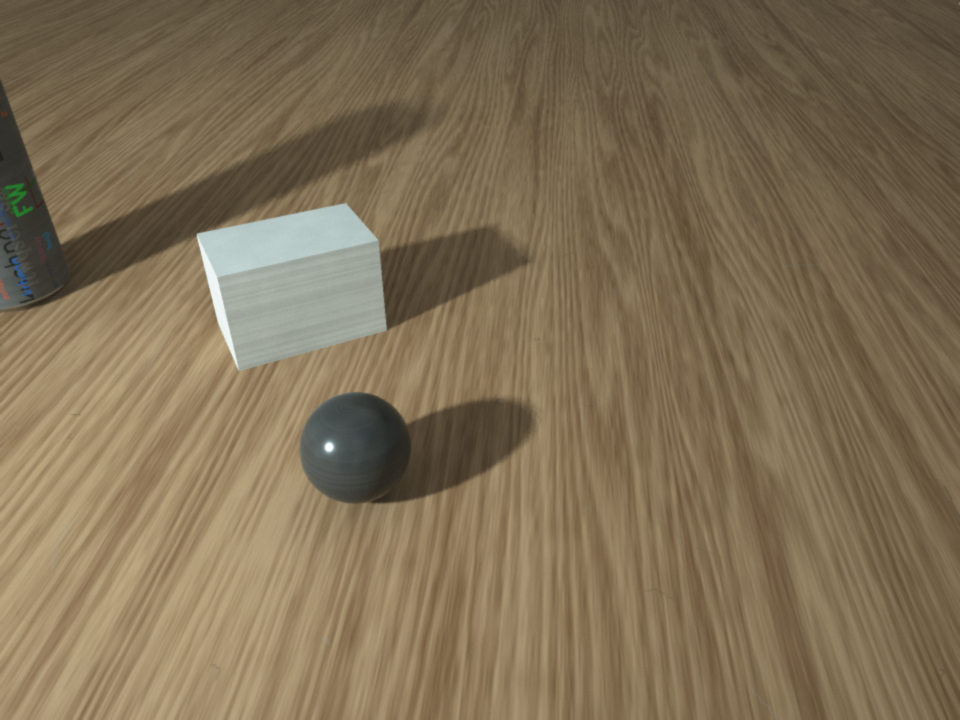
Measured in 3D, the distance from the block at pixel (294, 283) to the ball at pixel (355, 447) is 109mm.
distance from pixel (385, 268) to pixel (21, 225) is roughly 177mm
The Euclidean distance from pixel (118, 127) to pixel (762, 158) measures 495mm.
